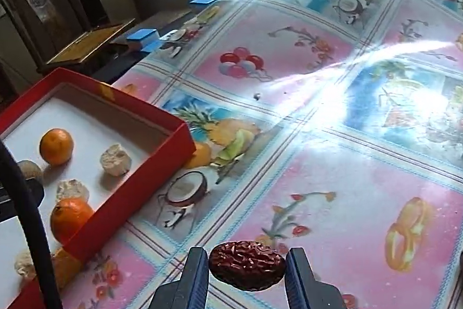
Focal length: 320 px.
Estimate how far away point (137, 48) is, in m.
0.397
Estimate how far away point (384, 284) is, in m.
0.157
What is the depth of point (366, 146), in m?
0.223
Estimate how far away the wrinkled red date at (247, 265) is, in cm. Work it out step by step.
Real size ≈ 1.9 cm
Endpoints: (247, 240), (247, 291)
Size in the image = 291 − 240 = 51 px
Distance = focal length × real size ÷ size in the image = 320 × 1.9 ÷ 51 = 11.9 cm
